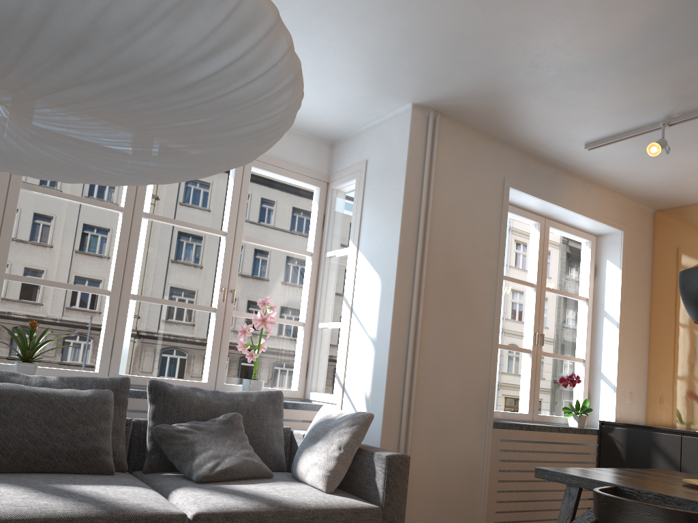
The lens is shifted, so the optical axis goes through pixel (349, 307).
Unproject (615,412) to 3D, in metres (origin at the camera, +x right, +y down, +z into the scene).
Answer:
(2.18, 0.86, 4.93)

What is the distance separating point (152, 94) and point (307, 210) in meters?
54.6

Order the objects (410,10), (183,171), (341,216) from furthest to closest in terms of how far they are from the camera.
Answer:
(341,216), (410,10), (183,171)

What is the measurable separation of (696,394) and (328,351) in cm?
2638

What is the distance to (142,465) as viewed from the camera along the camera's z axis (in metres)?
3.18

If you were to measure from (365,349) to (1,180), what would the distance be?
7.68 feet

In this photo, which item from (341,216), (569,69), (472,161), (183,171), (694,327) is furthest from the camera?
(341,216)

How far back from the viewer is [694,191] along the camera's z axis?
4852mm

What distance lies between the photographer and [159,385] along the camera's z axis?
3252 millimetres

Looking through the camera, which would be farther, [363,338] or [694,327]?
[694,327]

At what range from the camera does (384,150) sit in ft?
13.3

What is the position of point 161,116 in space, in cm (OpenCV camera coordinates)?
(-39, -39, 124)

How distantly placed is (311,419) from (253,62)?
3167 mm

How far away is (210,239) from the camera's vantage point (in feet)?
176

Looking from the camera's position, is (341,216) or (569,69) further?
(341,216)

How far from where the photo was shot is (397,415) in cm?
369

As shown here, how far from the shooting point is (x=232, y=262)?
13.6ft

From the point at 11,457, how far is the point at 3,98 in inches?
75.0

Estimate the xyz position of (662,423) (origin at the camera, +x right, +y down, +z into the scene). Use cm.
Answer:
(264, 99, 507)

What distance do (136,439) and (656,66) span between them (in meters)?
3.38

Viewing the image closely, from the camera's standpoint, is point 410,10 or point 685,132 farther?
point 685,132

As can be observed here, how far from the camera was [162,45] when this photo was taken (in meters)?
1.03

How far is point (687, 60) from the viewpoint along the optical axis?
10.2 feet
